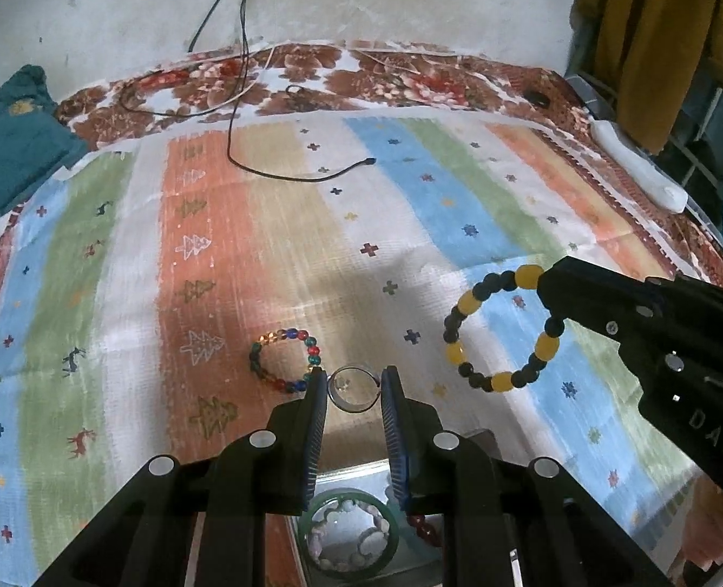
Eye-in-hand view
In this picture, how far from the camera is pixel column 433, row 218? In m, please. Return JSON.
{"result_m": 0.416}

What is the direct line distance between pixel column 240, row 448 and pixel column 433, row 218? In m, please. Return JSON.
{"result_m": 0.389}

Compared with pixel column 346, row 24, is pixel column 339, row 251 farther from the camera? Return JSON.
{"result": false}

